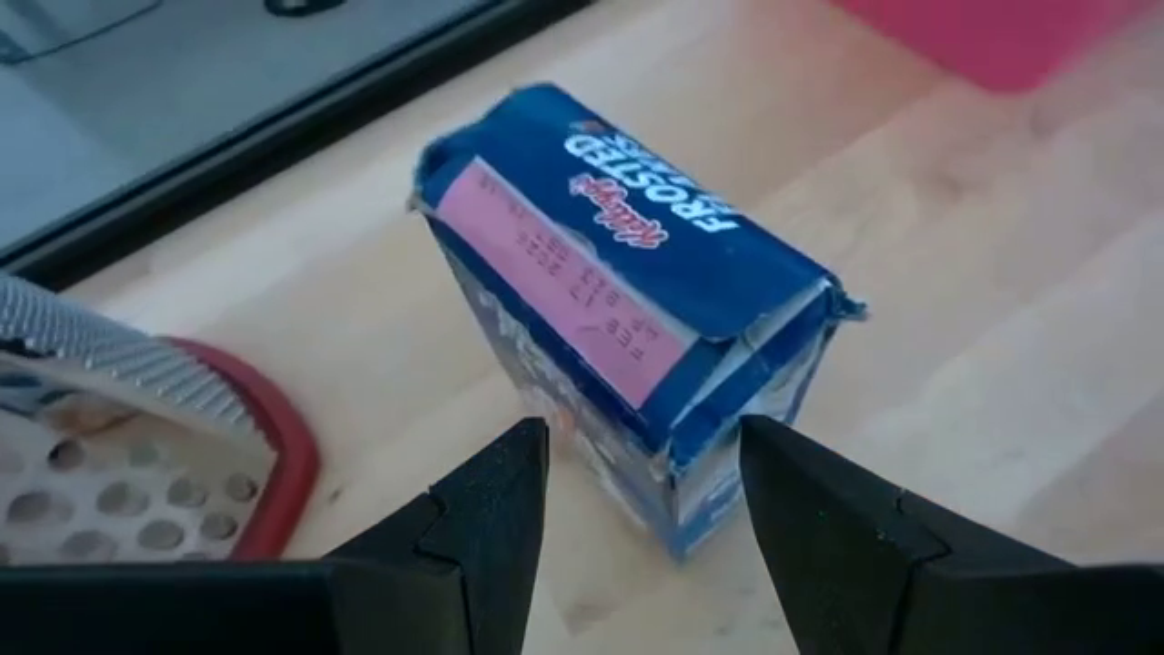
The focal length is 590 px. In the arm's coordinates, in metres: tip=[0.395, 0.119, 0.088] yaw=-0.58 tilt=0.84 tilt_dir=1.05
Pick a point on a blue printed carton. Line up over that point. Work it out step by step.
Blue printed carton: pixel (661, 315)
Going straight down, the gripper lands at: (641, 436)
Offset right in the picture ≈ 0.003 m
Offset up in the picture ≈ 0.009 m
Picture right, in the arm's axes = (cos(yaw), sin(yaw)) = (cos(-0.58), sin(-0.58)) = (0.836, -0.548)
Picture up, in the arm's axes = (-sin(yaw), cos(yaw)) = (0.548, 0.836)
Move = offset right * picture right + offset up * picture up = 0.003 * (0.836, -0.548) + 0.009 * (0.548, 0.836) = (0.007, 0.006) m
New position = tip + move = (0.395, 0.119) + (0.007, 0.006) = (0.402, 0.125) m
Length of the move = sqrt(0.007^2 + 0.006^2) = 0.009 m
Lined up before the move (within 0.02 m)? 0.009 < 0.02, so yes
